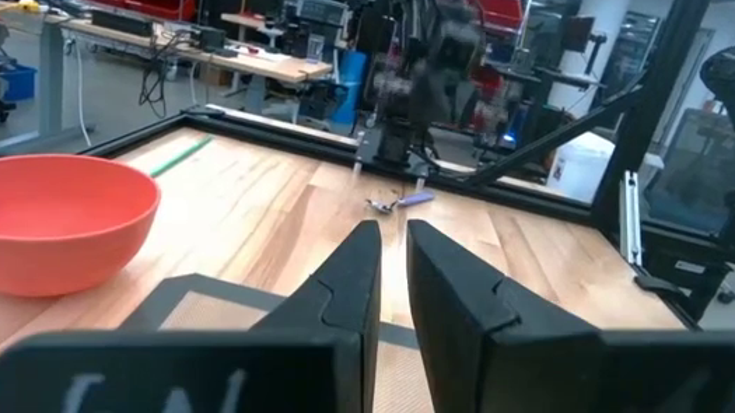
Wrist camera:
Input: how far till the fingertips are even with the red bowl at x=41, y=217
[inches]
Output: 10.1
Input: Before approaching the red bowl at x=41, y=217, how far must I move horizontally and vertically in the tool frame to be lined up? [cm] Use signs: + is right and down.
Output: (-28.6, 12.2)
